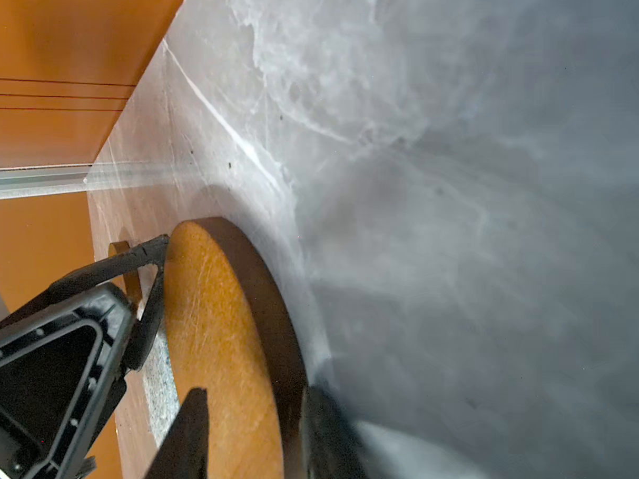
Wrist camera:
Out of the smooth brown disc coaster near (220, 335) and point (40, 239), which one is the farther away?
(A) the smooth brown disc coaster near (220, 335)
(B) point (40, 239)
B
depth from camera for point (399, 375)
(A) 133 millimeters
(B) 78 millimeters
B
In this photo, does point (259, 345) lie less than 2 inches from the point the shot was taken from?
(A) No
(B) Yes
A
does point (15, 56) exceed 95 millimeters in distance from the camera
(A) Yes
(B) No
A
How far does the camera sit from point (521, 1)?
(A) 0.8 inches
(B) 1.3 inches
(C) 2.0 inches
C
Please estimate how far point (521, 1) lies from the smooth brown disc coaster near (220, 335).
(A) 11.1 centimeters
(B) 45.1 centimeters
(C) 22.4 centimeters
A
